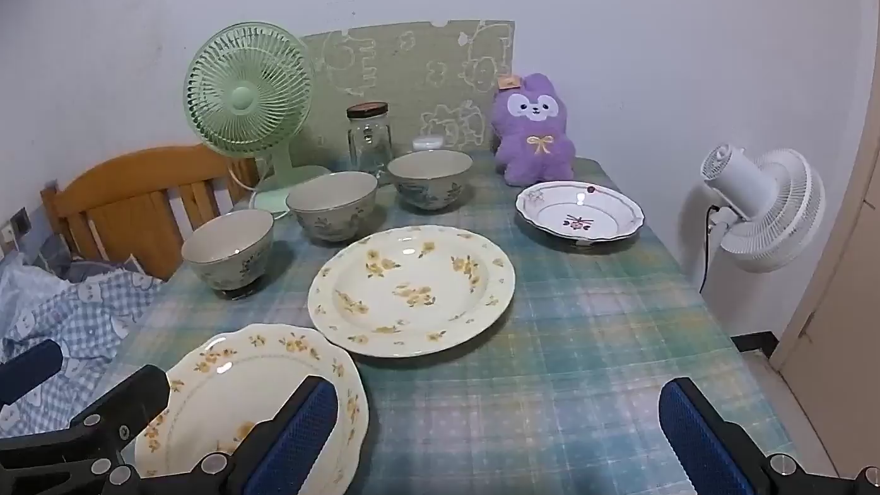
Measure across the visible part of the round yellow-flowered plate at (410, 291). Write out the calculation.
True size ~ 20.5 cm
Edge pixels: (307, 307), (515, 276)
Apparent size = sqrt((515 - 307)**2 + (307 - 276)**2) = 210 px
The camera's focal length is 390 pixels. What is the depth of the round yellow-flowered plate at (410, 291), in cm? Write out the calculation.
Distance = focal length * true size / apparent size = 390 * 20.5 / 210 = 38.1 cm
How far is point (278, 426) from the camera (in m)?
0.077
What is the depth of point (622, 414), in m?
0.287
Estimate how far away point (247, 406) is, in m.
0.266
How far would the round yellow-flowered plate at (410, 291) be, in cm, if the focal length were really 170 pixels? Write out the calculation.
Distance = focal length * true size / apparent size = 170 * 20.5 / 210 = 16.6 cm
